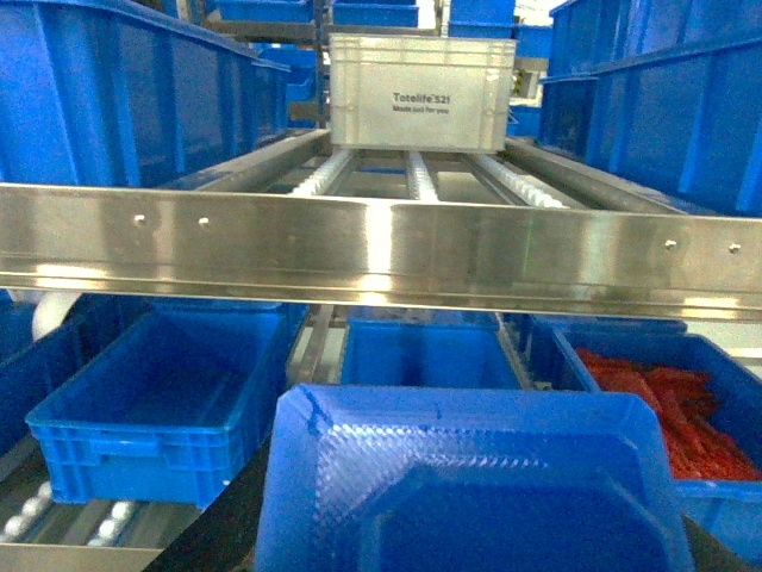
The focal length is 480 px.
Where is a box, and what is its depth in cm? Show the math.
Pixel: (422, 94)
Opposite edges: (331, 89), (509, 96)
Apparent size = sqrt((509 - 331)^2 + (96 - 89)^2) = 178 px
Actual size ≈ 36.3 cm
Depth = focal length * actual size / apparent size = 480 * 36.3 / 178 = 97.9 cm
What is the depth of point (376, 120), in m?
1.026
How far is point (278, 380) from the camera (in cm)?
105.0
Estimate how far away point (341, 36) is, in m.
0.968
